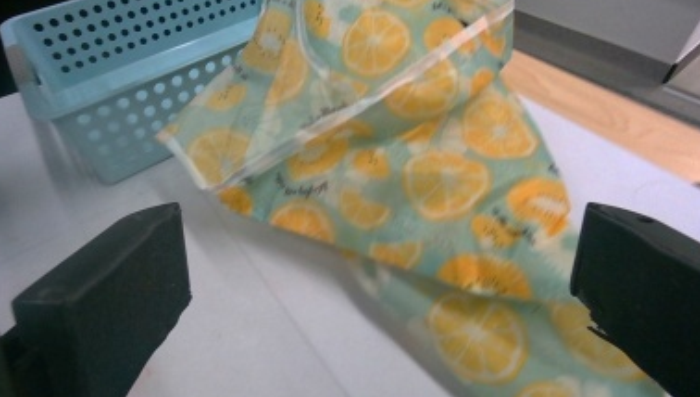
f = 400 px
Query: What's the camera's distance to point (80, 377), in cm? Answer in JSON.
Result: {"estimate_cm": 5.5}
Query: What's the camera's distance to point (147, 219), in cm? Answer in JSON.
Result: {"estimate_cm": 7.8}
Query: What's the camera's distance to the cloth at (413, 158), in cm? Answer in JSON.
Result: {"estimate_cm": 23.5}
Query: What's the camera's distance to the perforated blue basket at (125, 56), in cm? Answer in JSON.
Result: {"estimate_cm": 46.5}
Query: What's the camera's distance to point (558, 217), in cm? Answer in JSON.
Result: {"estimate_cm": 20.9}
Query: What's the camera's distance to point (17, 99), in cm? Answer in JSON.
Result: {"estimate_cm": 43.8}
